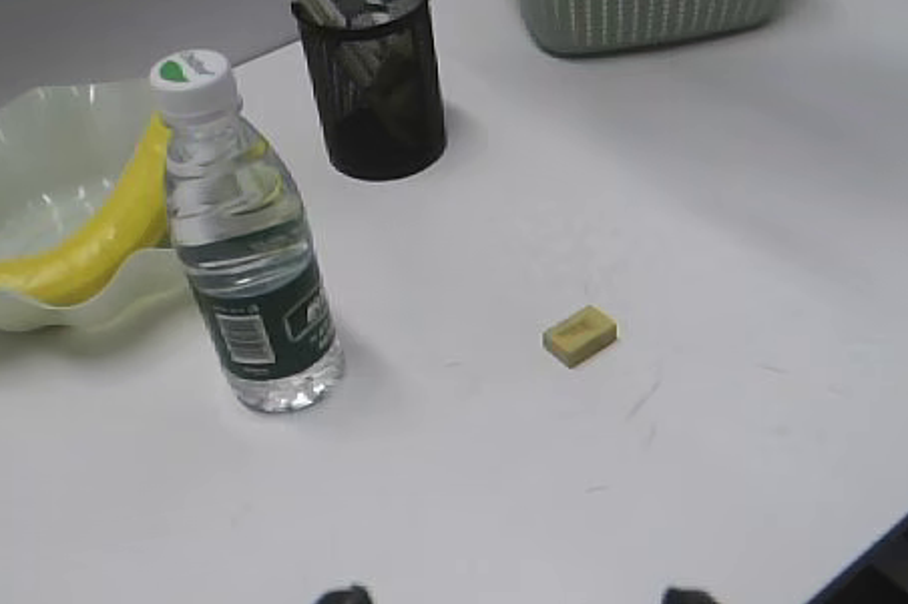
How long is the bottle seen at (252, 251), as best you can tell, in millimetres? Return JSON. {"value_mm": 170}
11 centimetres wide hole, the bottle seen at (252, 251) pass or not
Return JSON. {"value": true}
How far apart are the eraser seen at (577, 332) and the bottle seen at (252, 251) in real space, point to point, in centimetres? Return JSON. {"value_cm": 16.6}
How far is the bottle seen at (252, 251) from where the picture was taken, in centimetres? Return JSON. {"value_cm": 41.9}
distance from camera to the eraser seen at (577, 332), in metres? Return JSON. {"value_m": 0.494}
